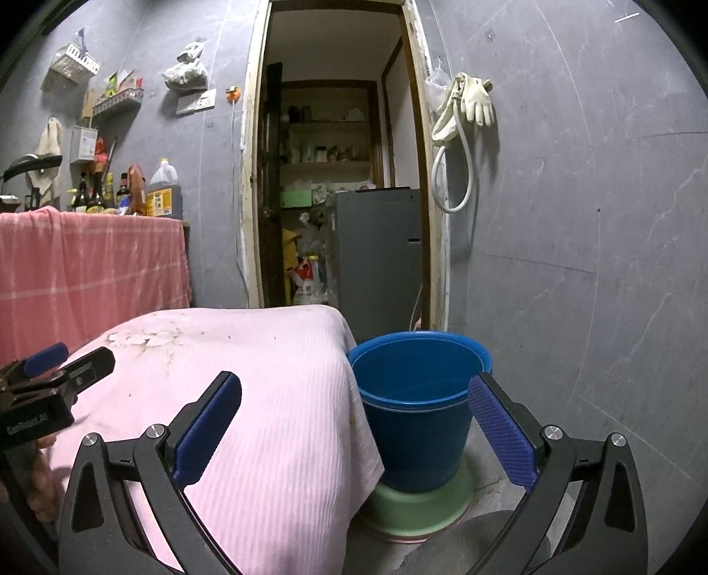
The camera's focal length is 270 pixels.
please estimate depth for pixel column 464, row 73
Somewhere near 66.1 cm.
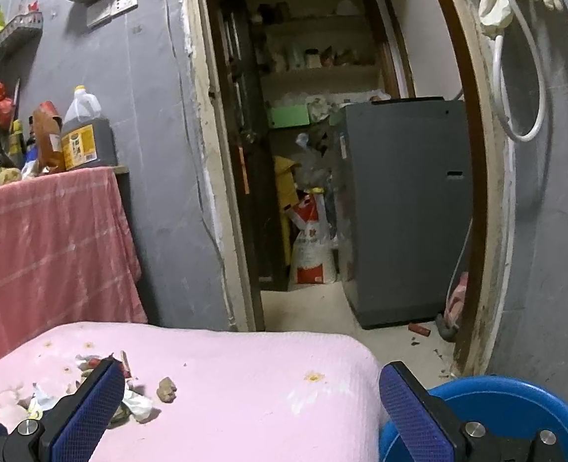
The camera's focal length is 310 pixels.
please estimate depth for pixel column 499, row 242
Somewhere near 65.6 cm.
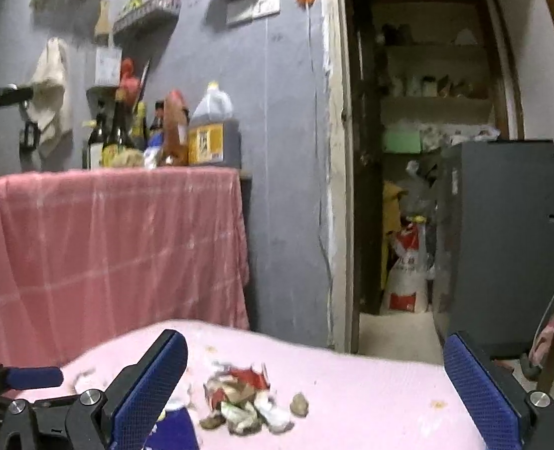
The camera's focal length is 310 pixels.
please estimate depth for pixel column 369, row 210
Somewhere near 150.7 cm.
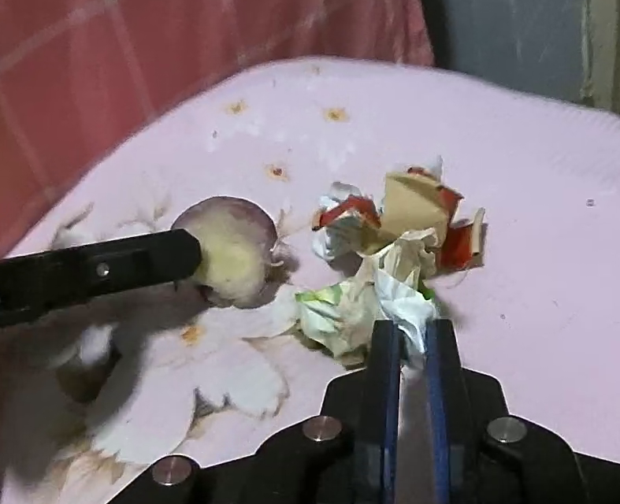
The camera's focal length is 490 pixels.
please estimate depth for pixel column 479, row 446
Somewhere near 7.6 cm.
